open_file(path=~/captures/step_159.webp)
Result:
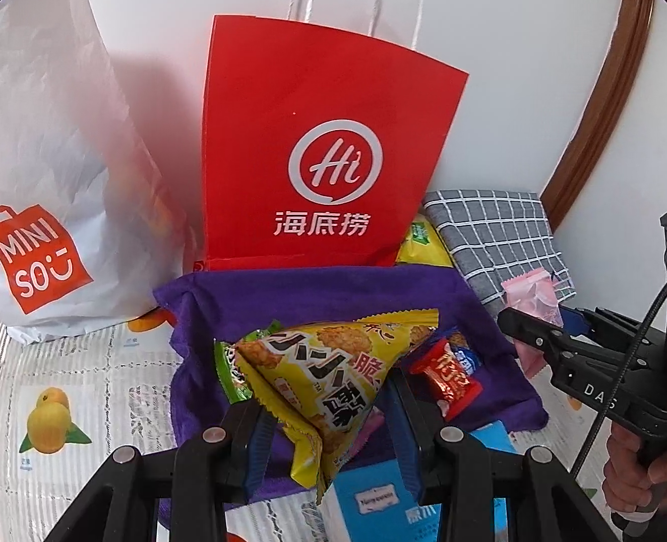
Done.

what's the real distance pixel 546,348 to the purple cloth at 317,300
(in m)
Roughly 0.236 m
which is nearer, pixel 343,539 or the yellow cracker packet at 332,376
The yellow cracker packet at 332,376
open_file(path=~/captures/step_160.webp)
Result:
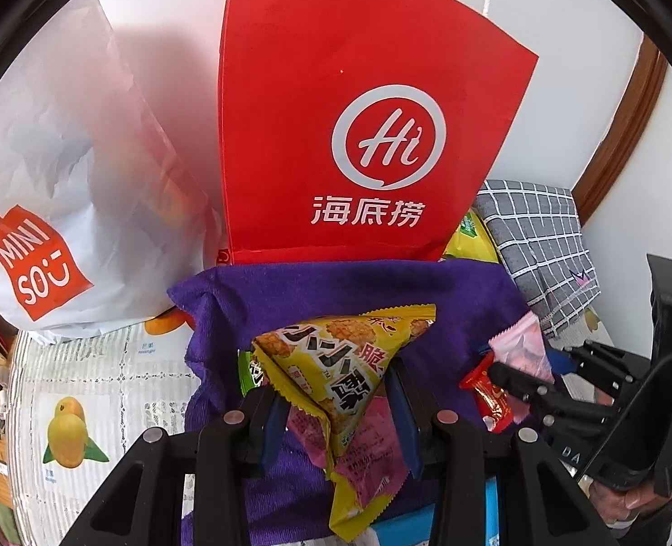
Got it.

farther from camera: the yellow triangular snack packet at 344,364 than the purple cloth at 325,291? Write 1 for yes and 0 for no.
0
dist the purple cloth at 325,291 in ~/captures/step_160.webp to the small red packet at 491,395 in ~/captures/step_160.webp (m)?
Roughly 0.179 m
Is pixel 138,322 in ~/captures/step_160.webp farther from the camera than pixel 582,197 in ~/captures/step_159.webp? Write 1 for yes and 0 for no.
0
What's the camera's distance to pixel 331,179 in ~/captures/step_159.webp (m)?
Roughly 0.269 m
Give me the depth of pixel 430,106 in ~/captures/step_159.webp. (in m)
Roughly 0.246 m
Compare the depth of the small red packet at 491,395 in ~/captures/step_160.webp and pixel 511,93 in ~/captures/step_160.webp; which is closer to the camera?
Pixel 511,93 in ~/captures/step_160.webp
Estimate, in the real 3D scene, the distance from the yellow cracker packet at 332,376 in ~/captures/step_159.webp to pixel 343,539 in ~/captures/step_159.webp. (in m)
Roughly 0.137 m
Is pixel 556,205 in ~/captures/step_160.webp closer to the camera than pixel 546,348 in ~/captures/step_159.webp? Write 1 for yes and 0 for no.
0
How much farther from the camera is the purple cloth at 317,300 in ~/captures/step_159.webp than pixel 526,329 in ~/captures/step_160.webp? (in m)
0.173 m
